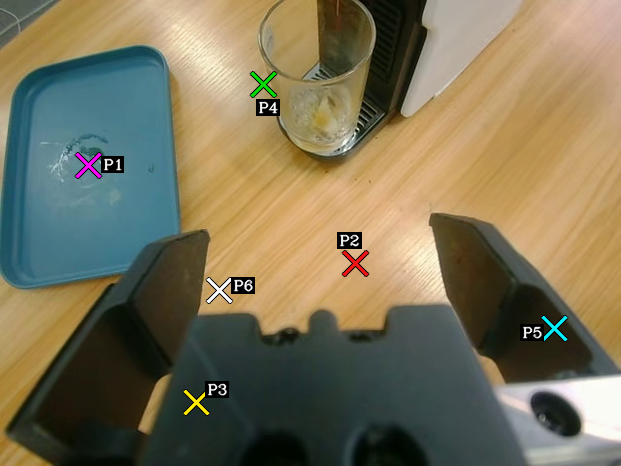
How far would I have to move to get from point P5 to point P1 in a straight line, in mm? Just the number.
367

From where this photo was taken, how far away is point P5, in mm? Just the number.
65

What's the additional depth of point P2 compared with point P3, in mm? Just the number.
213

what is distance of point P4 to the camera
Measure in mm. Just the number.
296

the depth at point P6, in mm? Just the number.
256

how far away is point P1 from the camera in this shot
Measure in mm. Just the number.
281

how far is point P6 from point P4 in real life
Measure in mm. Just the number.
212

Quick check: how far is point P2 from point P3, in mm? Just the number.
220

